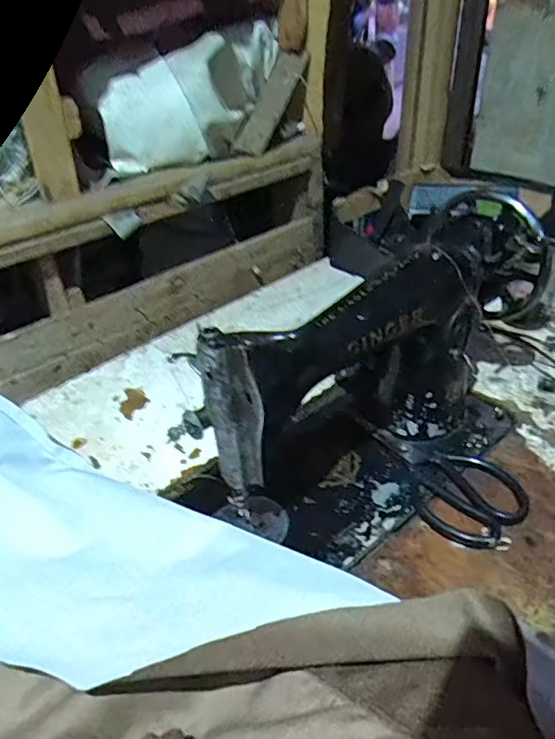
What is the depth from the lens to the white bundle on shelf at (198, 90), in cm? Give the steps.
Edges: (98, 102), (277, 56)
Real span across the line of sight ≈ 29.2 cm
Span in the image = sqrt((277 - 98)^2 + (102 - 56)^2) = 185 px
Focal length ≈ 540 px
Distance = focal length * real span / span in the image = 540 * 29.2 / 185 = 85.2 cm
